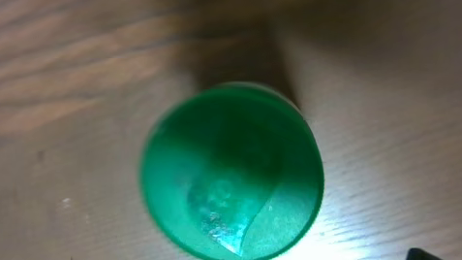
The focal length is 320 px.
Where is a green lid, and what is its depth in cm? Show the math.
Pixel: (231, 170)
Opposite edges: (153, 216), (313, 136)
Span in pixels = √((313 − 153)² + (216 − 136)²) = 179 px
Physical span ≈ 6.2 cm
Distance = focal length × physical span / span in pixels = 320 × 6.2 / 179 = 11.1 cm
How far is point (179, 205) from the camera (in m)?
0.110
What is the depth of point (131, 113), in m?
0.193
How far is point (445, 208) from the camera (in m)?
0.188
